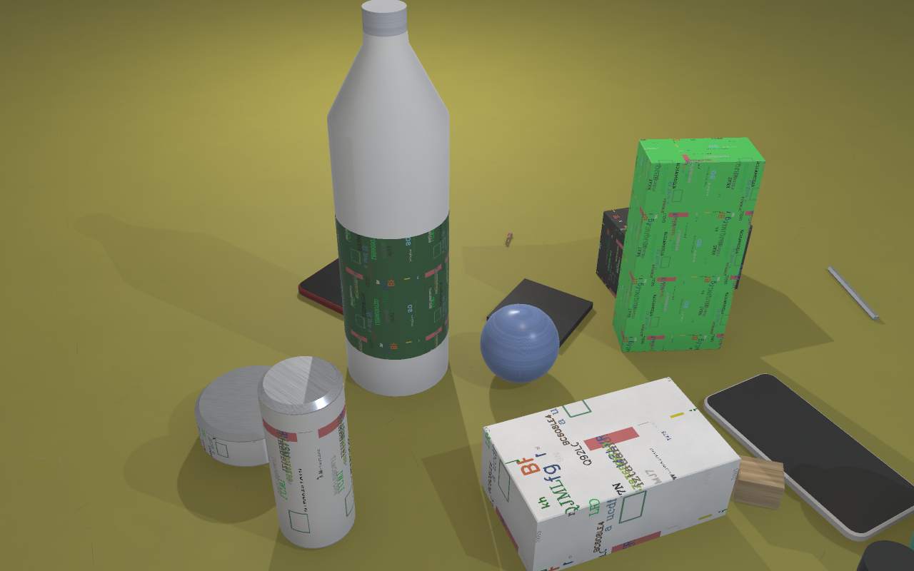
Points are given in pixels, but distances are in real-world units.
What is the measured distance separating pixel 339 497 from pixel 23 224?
22.67 inches

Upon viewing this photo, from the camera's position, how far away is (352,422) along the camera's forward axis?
2.251 ft

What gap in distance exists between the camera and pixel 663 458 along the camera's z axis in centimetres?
57.7

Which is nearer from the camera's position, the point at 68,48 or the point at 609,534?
the point at 609,534

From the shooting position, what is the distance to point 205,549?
1.920ft

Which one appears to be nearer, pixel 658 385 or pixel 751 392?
pixel 658 385

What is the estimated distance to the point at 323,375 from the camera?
53.1cm

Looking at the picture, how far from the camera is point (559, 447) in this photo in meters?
0.58

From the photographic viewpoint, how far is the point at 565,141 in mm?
1110

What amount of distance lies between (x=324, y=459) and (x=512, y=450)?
0.424 ft

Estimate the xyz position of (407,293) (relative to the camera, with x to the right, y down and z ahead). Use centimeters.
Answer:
(-3.8, 0.6, 65.3)

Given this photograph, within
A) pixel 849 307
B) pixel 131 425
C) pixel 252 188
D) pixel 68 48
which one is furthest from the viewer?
pixel 68 48

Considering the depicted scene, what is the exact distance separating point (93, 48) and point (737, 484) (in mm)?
1215

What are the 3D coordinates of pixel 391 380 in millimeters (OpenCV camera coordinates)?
(-54, 79, 702)

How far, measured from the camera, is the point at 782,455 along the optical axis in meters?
0.65

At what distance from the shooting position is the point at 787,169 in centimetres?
105.2

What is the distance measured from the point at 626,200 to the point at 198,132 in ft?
1.85

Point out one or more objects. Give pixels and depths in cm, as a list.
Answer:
- phone (814, 456): 65.0 cm
- bottle (391, 210): 60.8 cm
